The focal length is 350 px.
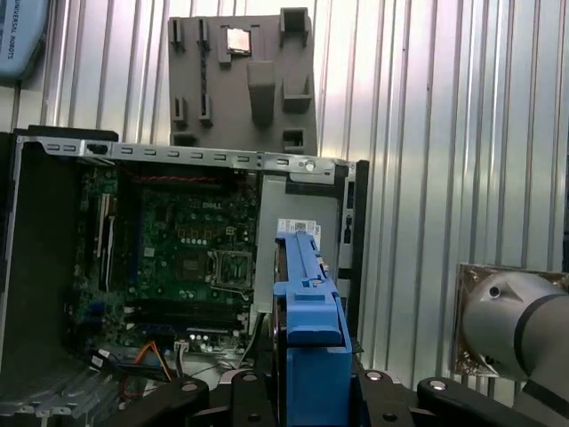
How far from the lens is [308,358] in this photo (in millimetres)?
112

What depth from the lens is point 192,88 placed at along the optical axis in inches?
19.77

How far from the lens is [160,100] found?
0.510 m

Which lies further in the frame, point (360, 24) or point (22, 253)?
point (360, 24)

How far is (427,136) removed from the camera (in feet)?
1.721

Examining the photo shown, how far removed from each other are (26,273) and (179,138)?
23.4 cm

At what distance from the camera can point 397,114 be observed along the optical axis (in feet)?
1.715

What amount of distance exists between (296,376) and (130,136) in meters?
0.483

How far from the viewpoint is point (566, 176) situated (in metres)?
0.528

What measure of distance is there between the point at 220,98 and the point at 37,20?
0.859 ft

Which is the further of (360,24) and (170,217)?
(360,24)

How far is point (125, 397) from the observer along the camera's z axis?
423 mm

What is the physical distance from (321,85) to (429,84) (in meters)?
0.164

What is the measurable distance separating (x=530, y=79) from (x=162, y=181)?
0.558 m

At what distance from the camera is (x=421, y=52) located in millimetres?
528

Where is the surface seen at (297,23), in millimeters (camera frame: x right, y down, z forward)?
(21, -271, 490)

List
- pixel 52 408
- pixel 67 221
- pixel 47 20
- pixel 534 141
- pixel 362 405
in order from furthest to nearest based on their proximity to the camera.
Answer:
pixel 534 141, pixel 47 20, pixel 67 221, pixel 52 408, pixel 362 405

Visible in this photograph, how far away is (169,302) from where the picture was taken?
479mm

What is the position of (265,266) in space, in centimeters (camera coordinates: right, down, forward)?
(-1.7, 4.8, 34.7)

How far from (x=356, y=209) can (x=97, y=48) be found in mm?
449

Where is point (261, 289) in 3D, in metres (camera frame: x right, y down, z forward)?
(-0.020, 0.070, 0.346)

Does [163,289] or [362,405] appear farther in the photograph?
[163,289]

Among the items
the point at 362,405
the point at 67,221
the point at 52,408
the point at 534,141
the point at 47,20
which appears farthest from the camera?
the point at 534,141
